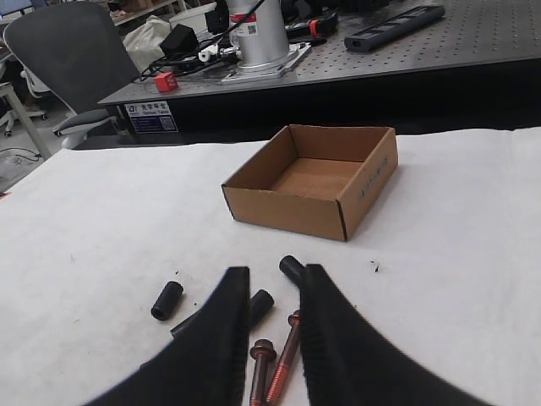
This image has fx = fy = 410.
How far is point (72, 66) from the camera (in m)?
1.522
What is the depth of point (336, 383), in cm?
8.3
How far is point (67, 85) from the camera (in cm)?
150.1
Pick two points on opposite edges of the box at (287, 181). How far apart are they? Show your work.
Physical size: about 17.3 cm
Edges: (227, 180), (384, 184)
Size in the image = sqrt((384 - 227)^2 + (184 - 180)^2) = 157 px
